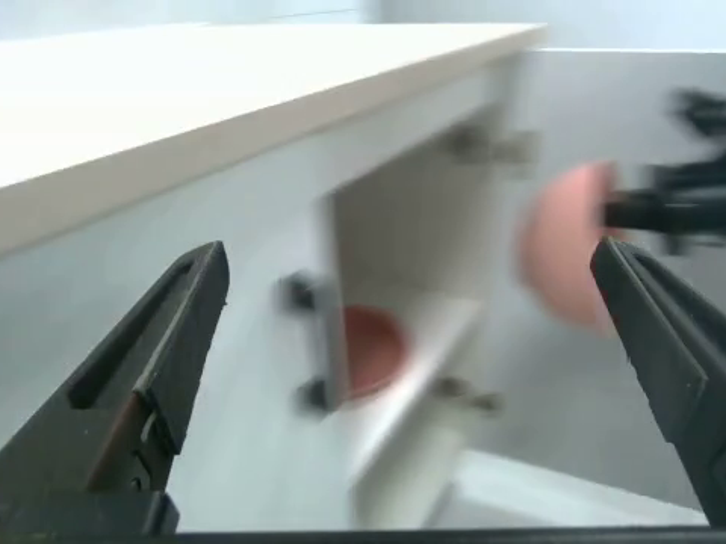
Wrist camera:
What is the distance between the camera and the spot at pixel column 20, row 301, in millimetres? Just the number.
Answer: 136
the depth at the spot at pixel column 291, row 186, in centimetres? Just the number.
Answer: 22.4
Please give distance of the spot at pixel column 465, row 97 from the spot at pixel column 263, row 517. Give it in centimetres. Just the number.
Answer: 33.9
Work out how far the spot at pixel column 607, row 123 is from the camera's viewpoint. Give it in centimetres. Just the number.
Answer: 52.3
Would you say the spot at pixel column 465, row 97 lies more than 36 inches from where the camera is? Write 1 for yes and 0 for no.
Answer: 0
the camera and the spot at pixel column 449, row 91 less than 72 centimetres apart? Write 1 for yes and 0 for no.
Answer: 1
